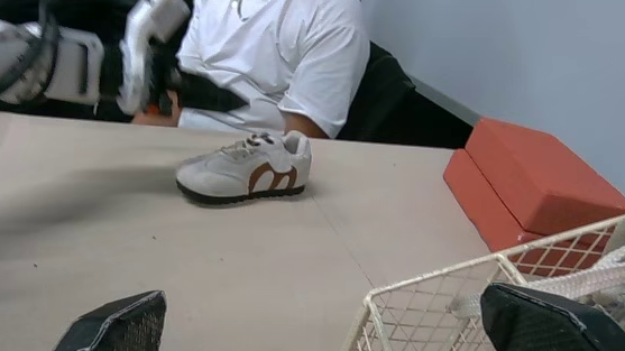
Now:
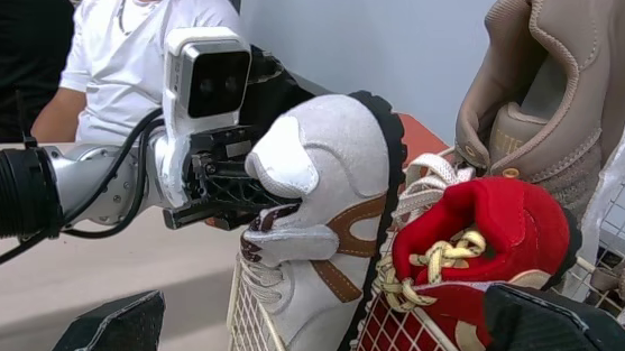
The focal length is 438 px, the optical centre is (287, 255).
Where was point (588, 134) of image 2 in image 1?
out of view
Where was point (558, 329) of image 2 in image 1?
on the gripper
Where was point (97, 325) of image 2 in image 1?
on the gripper
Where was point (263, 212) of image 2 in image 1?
moved
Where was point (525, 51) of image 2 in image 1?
out of view
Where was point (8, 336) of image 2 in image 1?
hidden
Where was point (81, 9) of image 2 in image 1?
out of view
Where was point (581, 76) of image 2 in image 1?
out of view
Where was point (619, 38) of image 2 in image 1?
out of view
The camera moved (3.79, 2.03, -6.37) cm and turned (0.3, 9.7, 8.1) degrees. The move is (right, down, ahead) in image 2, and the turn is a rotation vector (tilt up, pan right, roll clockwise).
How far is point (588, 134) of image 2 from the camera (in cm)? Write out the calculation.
Match in image 1: out of view, so can't triangulate
Depth ~ 21.4 cm
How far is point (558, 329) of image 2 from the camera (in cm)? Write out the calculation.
Match in image 1: it moves with the camera, so can't triangulate
Depth ~ 7.6 cm
